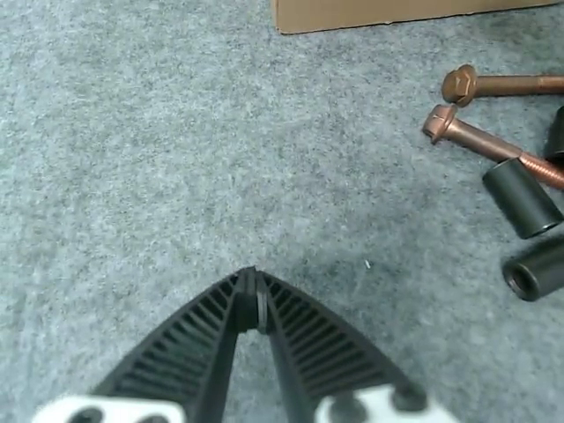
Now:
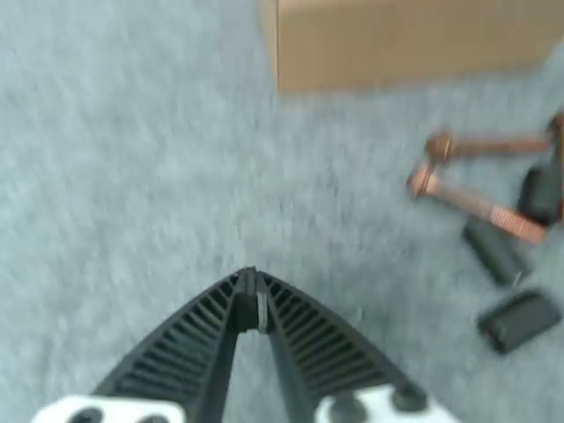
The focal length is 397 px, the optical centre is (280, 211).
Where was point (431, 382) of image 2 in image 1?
[446, 337]
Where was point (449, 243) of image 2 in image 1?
[469, 191]
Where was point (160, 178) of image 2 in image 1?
[145, 121]
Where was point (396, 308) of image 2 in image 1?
[408, 260]
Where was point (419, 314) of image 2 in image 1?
[434, 266]
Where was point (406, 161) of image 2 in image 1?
[420, 103]
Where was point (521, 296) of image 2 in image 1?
[551, 245]
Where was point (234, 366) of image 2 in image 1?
hidden
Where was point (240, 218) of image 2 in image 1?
[234, 164]
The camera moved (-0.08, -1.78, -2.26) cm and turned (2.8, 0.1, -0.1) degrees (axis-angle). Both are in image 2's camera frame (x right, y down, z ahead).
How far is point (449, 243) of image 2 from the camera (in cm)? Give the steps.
Match in image 1: (469, 191)
Lens distortion: small
With the camera's turn undone = (469, 191) rotated by (-2.8, -0.1, 0.1) degrees = (468, 211)
Disparity in y = 211 - 243 = -32 px
Pixels from centre = 211 - 211 = 0 px
Depth = (focal length · move down - pixels from centre · move ahead) / disparity = (397 · (-1.78) - 0 · (-2.26)) / (-32) = (-706.66 - 0) / (-32) = -706.66 / (-32) = 22.1 cm
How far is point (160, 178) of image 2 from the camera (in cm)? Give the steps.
Match in image 1: (145, 121)
Lens distortion: small
With the camera's turn undone = (145, 121) rotated by (-2.8, -0.1, 0.1) degrees = (146, 141)
Disparity in y = 141 - 178 = -37 px
Pixels from centre = 141 - 211 = -70 px
Depth = (focal length · move down - pixels from centre · move ahead) / disparity = (397 · (-1.78) - (-70) · (-2.26)) / (-37) = (-706.66 - 158.2) / (-37) = -864.86 / (-37) = 23.4 cm
